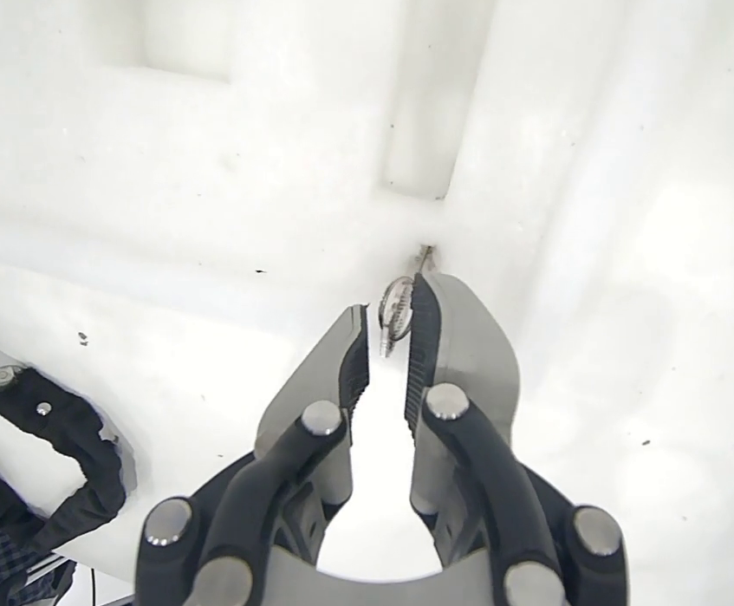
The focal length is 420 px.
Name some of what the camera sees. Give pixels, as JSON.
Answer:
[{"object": "small silver key", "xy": [396, 316]}, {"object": "black chain lock", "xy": [57, 463]}]

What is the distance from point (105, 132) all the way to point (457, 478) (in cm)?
15.7

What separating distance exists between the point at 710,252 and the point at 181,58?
0.649 ft

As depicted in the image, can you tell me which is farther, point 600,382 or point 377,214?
point 600,382

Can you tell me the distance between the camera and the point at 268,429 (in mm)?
91

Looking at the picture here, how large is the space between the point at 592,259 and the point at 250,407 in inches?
7.71

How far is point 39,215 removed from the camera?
6.40 inches

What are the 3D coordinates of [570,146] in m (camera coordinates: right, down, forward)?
(0.057, -0.045, 0.112)

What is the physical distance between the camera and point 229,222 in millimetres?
148

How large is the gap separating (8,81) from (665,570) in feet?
1.32

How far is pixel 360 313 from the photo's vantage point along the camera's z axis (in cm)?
12.2

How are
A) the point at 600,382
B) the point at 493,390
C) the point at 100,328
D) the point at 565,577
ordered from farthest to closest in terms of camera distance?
the point at 100,328, the point at 600,382, the point at 493,390, the point at 565,577

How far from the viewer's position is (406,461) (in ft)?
0.77

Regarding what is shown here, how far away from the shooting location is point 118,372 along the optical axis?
0.826 feet

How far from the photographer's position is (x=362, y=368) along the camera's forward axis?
113 millimetres

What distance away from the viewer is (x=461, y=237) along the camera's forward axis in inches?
5.21

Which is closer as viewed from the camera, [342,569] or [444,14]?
[444,14]

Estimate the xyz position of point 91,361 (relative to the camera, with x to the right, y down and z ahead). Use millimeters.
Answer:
(-166, 35, 252)
